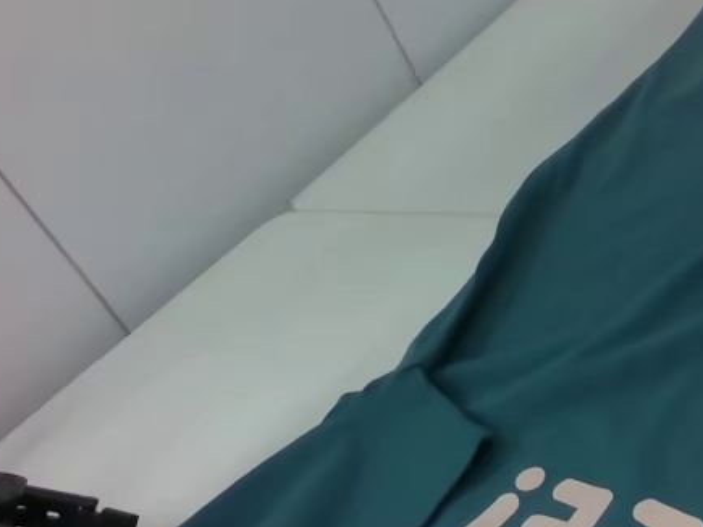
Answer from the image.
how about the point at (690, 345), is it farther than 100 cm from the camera No.
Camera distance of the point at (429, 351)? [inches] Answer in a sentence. From where the picture was taken, the point at (429, 351) is about 20.6 in away.
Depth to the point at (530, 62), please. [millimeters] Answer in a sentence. From the viewpoint of this photo, the point at (530, 62) is 874 mm away.
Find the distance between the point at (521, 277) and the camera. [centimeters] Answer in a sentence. Seen from the camera, the point at (521, 277) lies at a depth of 56.3 cm.
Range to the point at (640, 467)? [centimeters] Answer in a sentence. The point at (640, 467) lies at roughly 38.5 cm from the camera.
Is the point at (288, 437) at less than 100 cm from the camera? Yes.
